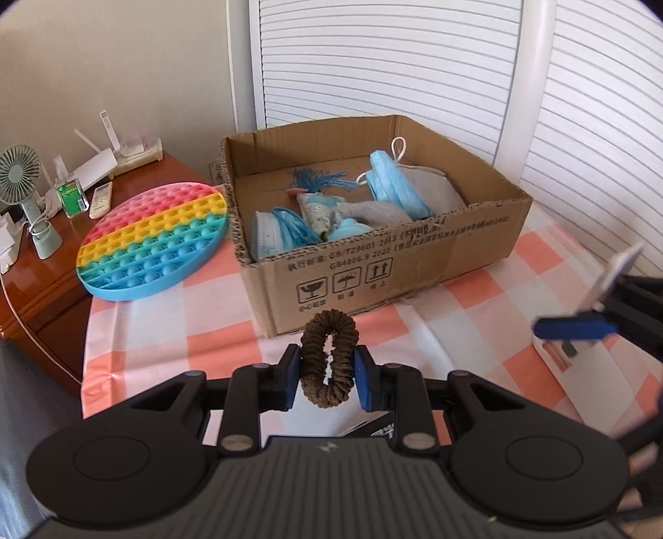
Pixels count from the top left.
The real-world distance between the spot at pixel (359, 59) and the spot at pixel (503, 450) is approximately 693 mm.
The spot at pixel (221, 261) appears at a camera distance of 288 mm.
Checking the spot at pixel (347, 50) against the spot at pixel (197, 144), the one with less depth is the spot at pixel (347, 50).
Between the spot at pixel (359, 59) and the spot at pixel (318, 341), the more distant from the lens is the spot at pixel (359, 59).
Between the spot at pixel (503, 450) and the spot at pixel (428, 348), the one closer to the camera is the spot at pixel (503, 450).
